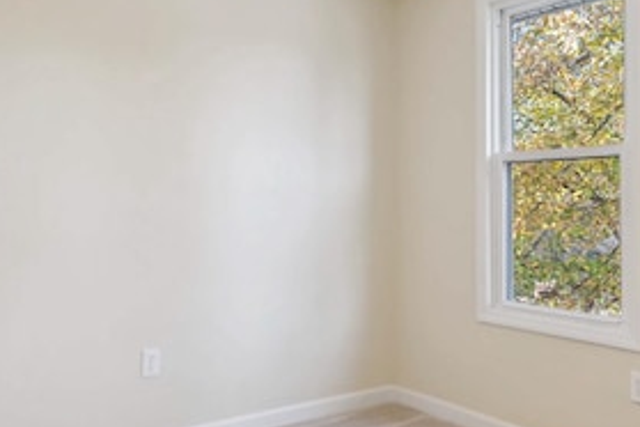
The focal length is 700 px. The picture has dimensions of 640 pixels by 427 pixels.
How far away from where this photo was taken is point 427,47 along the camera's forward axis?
3942 millimetres

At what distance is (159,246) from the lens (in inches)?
131

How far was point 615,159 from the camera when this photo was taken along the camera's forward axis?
9.92ft

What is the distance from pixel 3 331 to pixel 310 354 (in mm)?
1561

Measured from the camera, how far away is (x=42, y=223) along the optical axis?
9.93ft

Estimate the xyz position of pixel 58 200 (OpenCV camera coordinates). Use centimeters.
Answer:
(-111, -6, 306)

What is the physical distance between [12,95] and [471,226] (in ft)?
7.43

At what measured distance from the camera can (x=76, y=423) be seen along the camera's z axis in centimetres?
313

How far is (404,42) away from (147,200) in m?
1.81

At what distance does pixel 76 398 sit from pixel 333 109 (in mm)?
1962

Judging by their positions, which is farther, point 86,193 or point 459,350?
point 459,350

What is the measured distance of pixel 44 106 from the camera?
302 centimetres

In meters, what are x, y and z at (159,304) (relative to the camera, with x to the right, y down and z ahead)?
(-0.75, 0.42, 3.33)

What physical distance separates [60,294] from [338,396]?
64.7 inches

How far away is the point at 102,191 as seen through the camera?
3.16m

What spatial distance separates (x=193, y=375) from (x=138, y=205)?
0.87 metres

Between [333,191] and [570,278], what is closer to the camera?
[570,278]

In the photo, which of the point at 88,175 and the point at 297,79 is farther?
the point at 297,79

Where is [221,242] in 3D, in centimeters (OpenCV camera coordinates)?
(-48, 14, 352)

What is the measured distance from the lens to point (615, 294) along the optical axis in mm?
3037

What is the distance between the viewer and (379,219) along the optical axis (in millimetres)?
4124
